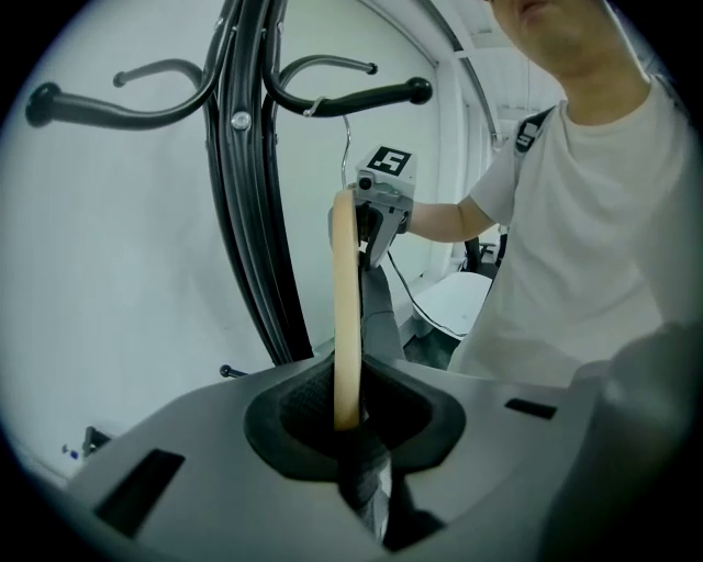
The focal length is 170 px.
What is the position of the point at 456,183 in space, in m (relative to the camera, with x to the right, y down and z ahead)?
(0.913, -0.842, 1.200)

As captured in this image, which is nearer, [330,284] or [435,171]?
[330,284]

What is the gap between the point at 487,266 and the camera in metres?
1.73

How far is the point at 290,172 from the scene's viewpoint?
51.7 centimetres

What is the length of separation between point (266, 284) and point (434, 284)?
5.682ft

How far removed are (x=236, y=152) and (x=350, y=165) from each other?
0.73m

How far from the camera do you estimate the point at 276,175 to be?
4.41 inches

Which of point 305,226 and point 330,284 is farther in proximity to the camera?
point 330,284

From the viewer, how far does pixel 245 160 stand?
9.1 centimetres

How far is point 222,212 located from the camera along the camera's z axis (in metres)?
0.10

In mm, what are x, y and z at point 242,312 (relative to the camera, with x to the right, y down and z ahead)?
(-431, 129, 572)

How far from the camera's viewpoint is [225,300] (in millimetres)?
516

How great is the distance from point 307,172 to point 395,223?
0.54 m

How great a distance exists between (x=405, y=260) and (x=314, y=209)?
2.975ft

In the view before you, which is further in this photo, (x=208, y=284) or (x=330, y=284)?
(x=330, y=284)

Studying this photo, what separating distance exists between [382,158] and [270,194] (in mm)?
177

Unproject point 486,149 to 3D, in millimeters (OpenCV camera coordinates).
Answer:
(2171, -2112, 1834)

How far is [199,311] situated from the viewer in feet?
1.50

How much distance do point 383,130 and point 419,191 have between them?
55.1 cm

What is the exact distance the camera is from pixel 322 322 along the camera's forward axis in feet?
2.87

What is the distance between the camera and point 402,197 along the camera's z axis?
22.0 cm

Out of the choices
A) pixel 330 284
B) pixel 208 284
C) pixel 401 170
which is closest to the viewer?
pixel 401 170

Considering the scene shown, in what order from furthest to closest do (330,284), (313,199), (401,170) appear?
(330,284) → (313,199) → (401,170)
